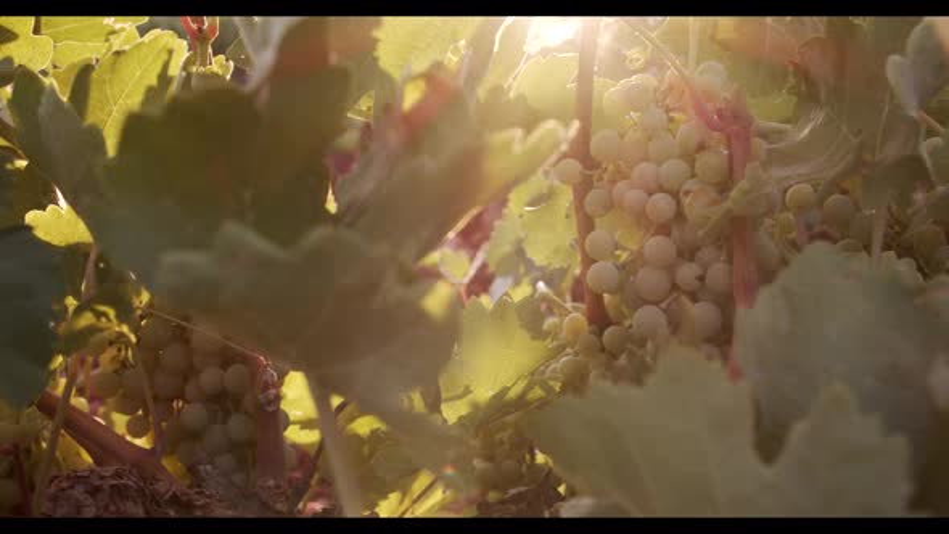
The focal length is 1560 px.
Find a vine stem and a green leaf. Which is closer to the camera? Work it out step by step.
Vine stem: pixel (586, 163), depth ≈ 75.6 cm
Green leaf: pixel (716, 449), depth ≈ 51.9 cm
Compare the depths: 51.9 < 75.6
Answer: green leaf
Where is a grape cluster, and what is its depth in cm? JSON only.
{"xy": [668, 224], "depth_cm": 75.3}
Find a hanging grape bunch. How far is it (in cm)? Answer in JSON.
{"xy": [187, 396], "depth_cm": 79.2}
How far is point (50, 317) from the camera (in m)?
0.711
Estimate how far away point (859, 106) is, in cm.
72.6
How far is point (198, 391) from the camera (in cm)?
78.6
